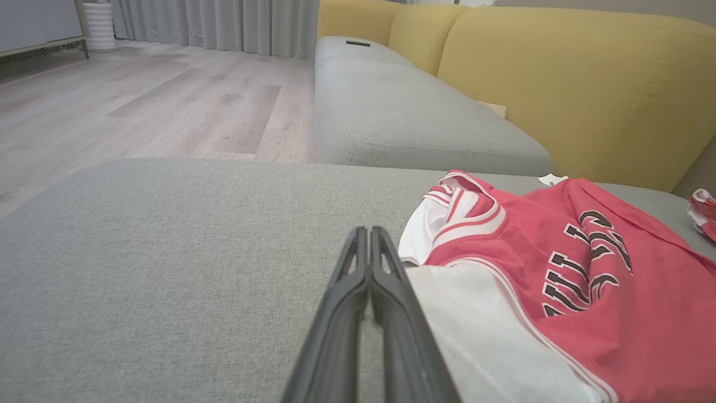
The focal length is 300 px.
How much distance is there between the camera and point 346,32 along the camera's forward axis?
2.62 meters

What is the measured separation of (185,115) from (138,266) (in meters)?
1.54

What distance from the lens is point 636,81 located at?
23.31 inches

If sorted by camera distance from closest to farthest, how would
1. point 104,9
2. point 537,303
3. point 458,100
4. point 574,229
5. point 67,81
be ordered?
1. point 537,303
2. point 574,229
3. point 458,100
4. point 67,81
5. point 104,9

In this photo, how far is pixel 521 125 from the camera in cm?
91.5

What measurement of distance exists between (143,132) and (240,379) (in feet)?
4.82

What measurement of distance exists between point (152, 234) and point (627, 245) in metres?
0.47

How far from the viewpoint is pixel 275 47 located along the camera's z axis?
11.051 ft

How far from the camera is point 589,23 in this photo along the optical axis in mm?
728

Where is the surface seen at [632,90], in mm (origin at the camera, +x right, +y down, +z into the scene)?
(592, -241, 599)

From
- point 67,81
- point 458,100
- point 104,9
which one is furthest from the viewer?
point 104,9

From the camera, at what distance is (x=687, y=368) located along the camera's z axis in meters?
0.18

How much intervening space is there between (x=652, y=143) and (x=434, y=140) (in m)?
0.50

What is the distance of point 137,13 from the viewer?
3.02 m

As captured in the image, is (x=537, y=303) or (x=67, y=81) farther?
(x=67, y=81)

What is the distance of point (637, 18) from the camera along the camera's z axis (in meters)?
0.64

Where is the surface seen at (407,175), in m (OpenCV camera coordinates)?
(0.071, -0.036, 0.420)

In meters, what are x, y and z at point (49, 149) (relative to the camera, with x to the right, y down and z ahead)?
(-1.132, -0.190, 1.066)

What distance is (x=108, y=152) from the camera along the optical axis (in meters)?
1.09

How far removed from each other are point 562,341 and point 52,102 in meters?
2.16

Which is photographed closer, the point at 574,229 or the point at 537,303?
the point at 537,303

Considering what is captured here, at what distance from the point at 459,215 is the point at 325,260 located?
122 mm

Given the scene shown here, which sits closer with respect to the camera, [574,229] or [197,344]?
[197,344]
